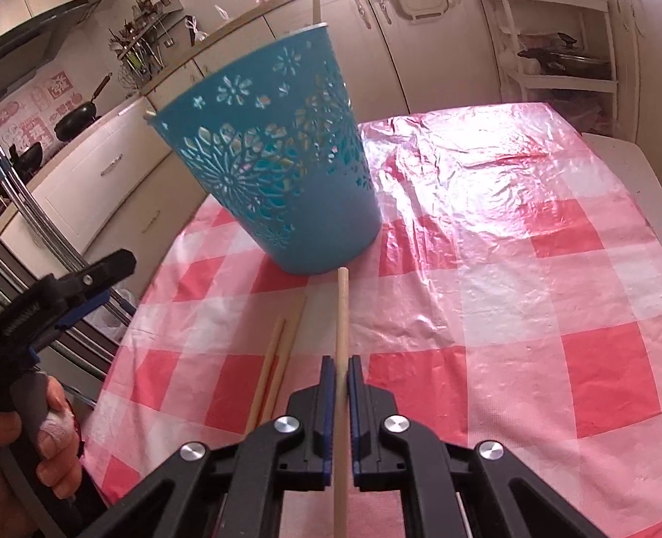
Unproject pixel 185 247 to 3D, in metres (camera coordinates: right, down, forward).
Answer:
(-0.185, -0.030, 0.353)

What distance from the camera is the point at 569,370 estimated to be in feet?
0.357

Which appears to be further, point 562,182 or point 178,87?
point 178,87

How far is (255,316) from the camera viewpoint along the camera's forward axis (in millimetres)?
225

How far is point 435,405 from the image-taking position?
130mm

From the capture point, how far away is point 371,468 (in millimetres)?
59

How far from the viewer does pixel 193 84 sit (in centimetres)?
104.0

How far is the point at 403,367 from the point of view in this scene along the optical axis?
15.2 centimetres

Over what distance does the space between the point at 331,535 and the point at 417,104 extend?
3.923 ft

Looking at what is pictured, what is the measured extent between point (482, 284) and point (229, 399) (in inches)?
7.04

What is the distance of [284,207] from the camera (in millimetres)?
180

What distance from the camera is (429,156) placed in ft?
0.922

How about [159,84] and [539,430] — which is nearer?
[539,430]

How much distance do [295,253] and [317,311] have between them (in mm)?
44

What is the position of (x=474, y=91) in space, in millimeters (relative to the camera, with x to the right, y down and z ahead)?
(509, -657, 868)

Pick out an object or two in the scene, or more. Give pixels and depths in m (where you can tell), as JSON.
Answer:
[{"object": "wooden chopstick", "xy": [342, 317], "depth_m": 0.137}, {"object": "white rack", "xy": [547, 37]}]

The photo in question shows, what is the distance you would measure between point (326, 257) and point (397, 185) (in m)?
0.107
